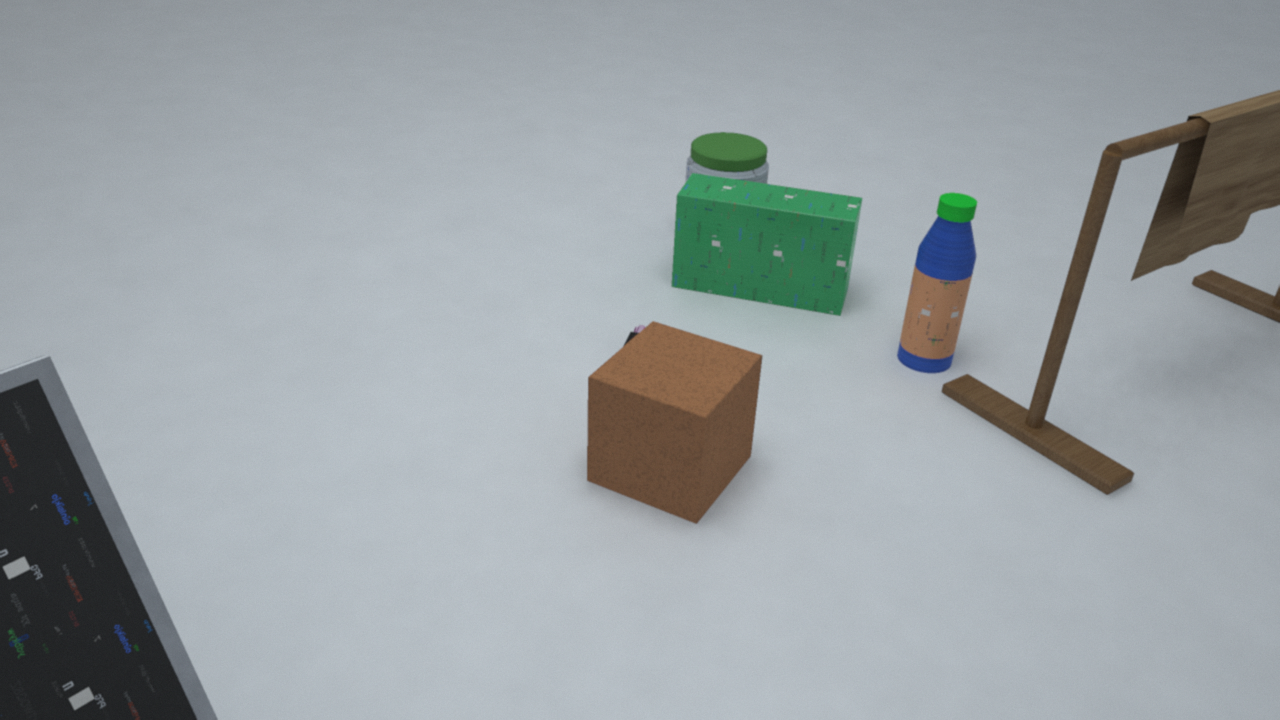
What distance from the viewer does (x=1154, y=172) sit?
1.331m

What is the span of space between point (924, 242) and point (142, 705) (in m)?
0.652

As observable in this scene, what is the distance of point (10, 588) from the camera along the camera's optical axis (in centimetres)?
48.4

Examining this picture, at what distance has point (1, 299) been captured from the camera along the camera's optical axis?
0.951 m

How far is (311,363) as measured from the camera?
878 millimetres

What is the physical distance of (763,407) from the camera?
0.846 m

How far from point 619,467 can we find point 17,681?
38.0 centimetres

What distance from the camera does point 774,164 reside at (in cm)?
130.7

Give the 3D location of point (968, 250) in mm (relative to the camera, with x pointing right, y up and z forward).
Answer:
(269, 90, 844)

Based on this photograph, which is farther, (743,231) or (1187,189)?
(743,231)

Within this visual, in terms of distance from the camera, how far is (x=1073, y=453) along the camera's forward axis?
0.787 meters

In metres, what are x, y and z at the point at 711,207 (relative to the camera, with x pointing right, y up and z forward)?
(0.067, 0.142, 0.962)

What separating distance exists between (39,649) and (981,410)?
0.670 m

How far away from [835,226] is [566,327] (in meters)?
0.261

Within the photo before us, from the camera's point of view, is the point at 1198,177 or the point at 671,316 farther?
the point at 671,316

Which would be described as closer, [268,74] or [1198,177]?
[1198,177]

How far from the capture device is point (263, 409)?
32.24 inches
